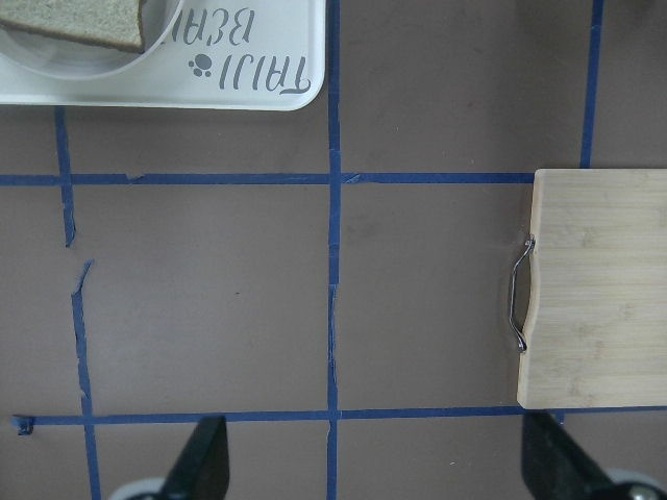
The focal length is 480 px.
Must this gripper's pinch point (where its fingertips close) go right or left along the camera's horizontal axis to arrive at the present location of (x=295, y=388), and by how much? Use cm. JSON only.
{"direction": "left", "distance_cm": 5.2}

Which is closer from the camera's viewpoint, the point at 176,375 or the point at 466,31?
the point at 466,31

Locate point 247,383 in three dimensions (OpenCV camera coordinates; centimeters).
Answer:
(-8.8, 13.3, 48.3)

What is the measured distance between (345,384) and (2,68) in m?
0.427

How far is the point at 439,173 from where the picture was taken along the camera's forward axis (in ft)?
1.485

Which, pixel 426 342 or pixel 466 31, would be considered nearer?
pixel 466 31

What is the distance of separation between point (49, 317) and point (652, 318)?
0.581m

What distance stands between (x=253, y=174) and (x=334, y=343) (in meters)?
0.181

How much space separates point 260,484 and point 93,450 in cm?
17.2

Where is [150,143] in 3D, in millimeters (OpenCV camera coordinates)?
(-167, -96, 437)

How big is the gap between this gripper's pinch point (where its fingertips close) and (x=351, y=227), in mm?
309

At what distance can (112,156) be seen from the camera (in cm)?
43.7

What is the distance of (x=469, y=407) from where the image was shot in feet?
1.632

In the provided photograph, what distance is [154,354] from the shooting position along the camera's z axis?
1.548 ft

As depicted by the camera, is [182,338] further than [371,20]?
Yes

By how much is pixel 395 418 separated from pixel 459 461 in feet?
0.281

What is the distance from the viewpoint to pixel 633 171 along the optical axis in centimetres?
44.7

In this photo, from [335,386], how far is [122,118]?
323 millimetres

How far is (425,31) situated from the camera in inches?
16.90

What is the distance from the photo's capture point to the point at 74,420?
0.482m

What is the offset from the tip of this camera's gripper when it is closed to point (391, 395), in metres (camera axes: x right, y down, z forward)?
(0.045, 0.090, 0.331)

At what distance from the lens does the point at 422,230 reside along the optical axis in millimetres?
462

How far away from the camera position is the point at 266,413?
49.0 cm

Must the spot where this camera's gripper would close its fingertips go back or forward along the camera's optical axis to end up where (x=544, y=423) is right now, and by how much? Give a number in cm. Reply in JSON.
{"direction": "back", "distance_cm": 2.6}

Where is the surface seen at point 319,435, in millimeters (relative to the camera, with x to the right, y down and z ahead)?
(-17, 191, 497)
